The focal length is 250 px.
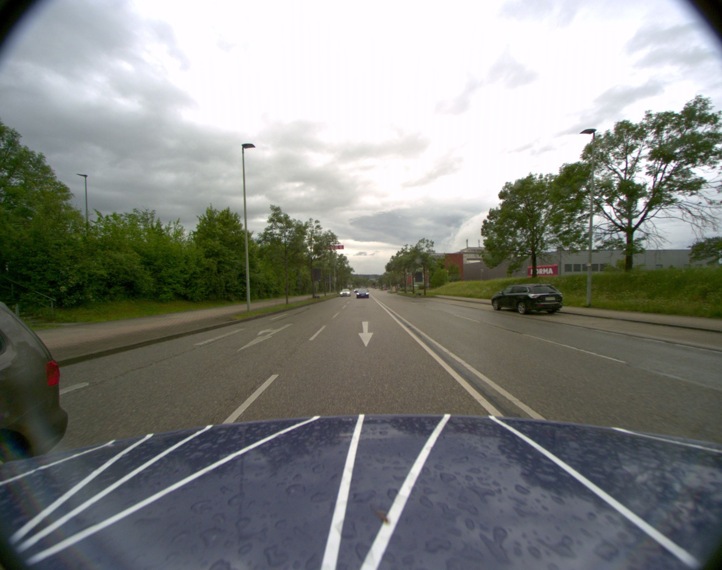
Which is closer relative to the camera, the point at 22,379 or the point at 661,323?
the point at 22,379

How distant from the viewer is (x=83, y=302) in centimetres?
1300

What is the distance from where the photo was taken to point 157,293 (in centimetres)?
1804

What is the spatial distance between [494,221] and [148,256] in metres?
34.8

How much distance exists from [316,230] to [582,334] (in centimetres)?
2571

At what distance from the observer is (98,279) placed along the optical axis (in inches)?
521

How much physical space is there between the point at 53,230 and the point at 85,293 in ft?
13.0

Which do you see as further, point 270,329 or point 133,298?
point 133,298

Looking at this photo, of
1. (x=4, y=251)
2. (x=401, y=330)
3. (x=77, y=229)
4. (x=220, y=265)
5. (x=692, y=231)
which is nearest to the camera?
(x=401, y=330)

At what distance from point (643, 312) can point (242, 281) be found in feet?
102

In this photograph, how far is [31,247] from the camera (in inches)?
452

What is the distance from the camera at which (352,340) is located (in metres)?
7.81

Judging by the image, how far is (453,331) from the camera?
9137mm

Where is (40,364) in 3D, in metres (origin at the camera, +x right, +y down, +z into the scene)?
(-2.63, 0.62, 2.07)

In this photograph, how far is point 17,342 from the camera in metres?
1.99

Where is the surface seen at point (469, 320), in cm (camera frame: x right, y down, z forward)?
(515, 156, 1223)

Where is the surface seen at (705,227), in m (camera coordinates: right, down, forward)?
(21.33, -3.75, 15.74)

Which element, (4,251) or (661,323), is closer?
(661,323)

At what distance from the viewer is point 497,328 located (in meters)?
9.84

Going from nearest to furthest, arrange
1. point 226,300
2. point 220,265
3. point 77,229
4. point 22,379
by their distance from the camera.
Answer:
point 22,379
point 77,229
point 220,265
point 226,300

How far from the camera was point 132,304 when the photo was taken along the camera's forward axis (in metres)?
16.0

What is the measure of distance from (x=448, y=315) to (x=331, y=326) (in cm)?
688

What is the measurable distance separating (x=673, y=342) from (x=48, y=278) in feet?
79.2
